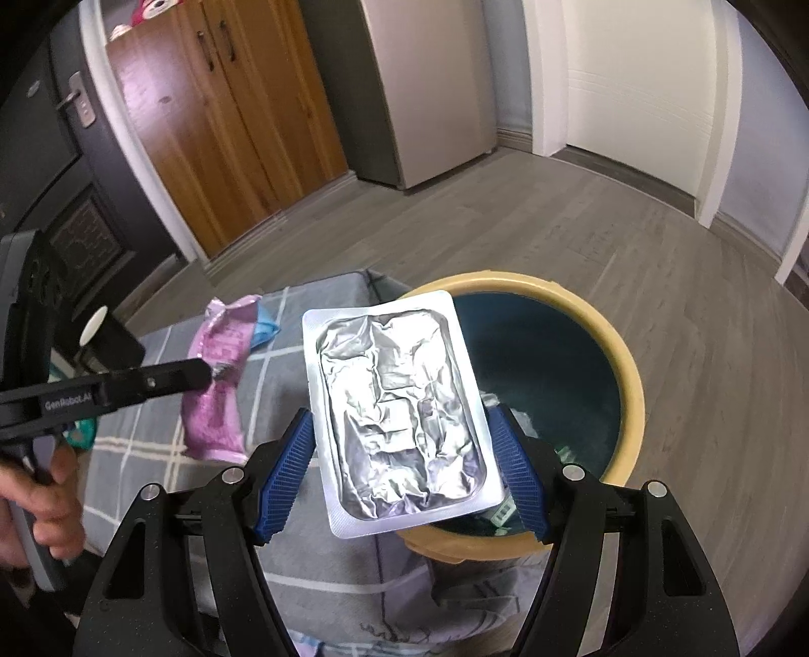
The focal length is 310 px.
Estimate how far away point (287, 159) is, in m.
0.836
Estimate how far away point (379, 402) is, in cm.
11.6
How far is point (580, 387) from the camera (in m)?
0.287
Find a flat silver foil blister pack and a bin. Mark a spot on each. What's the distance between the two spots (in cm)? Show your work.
Flat silver foil blister pack: at (400, 415), depth ≈ 11.4 cm
Bin: at (632, 400), depth ≈ 19.3 cm
Difference in the image plane ≈ 18.2 cm
Depth difference = 19.3 − 11.4 = 7.9 cm
Straight-line distance = √(difference in the image plane² + depth difference²) = √(18.2² + 7.9²) = 19.8 cm
